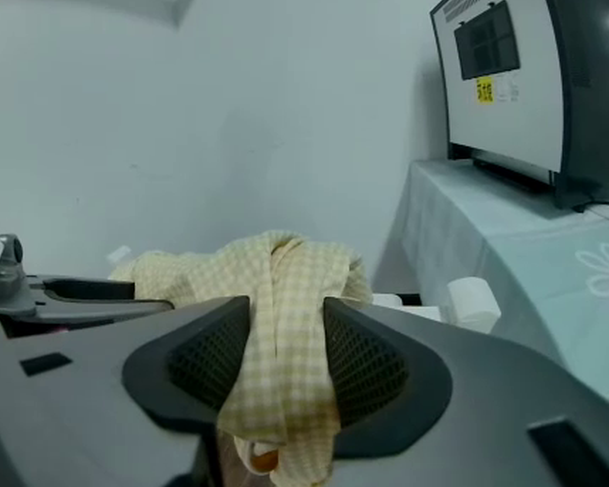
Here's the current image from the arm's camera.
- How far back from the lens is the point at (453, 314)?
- 4.4 in.
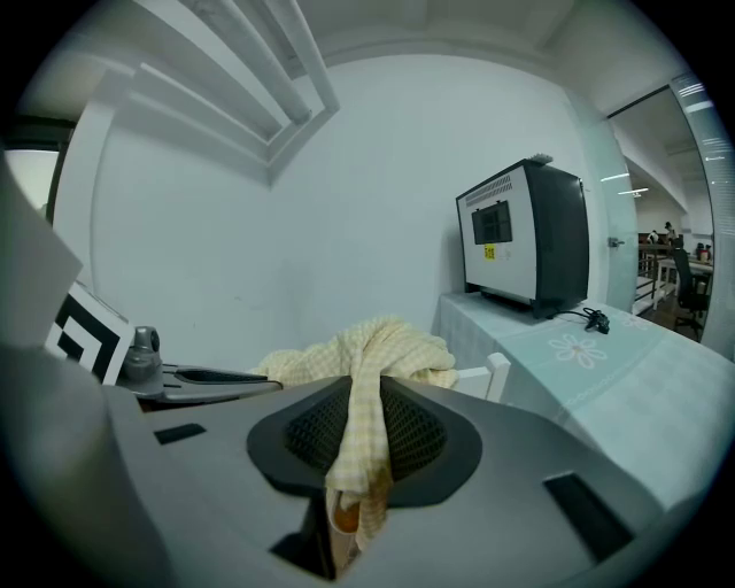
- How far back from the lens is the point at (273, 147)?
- 35.1 in.
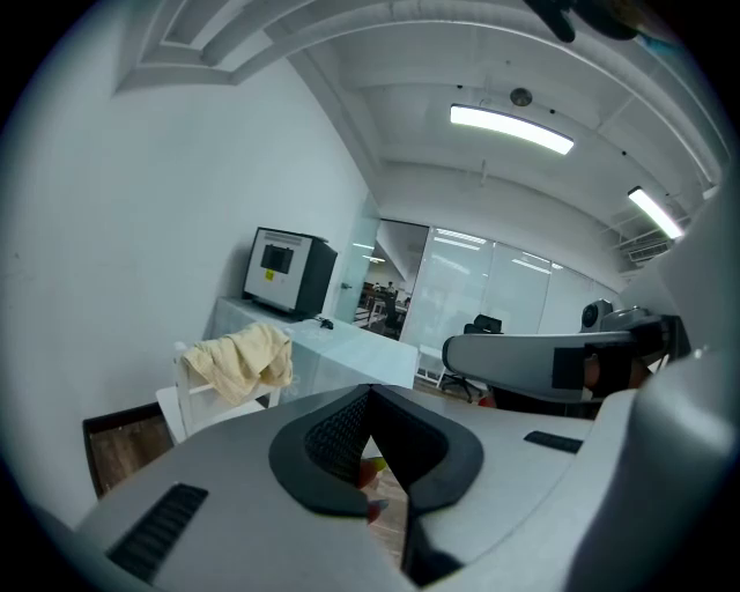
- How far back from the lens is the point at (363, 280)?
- 115.3 in.
